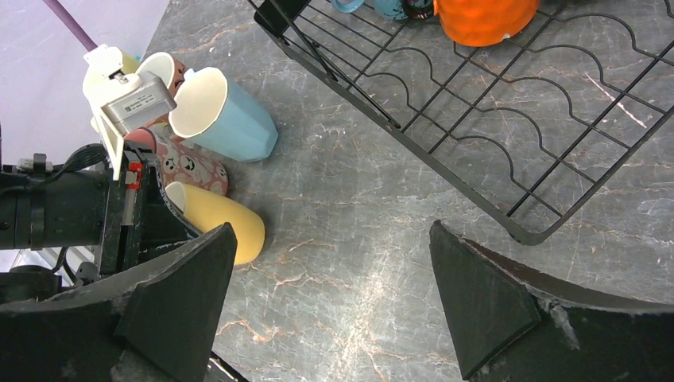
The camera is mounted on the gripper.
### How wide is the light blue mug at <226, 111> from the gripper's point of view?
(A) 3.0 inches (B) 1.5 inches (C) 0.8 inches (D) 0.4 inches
(A)

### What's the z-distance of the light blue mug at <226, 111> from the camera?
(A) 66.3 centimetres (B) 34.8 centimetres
(B)

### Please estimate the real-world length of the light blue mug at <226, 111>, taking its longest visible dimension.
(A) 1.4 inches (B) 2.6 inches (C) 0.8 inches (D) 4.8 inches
(D)

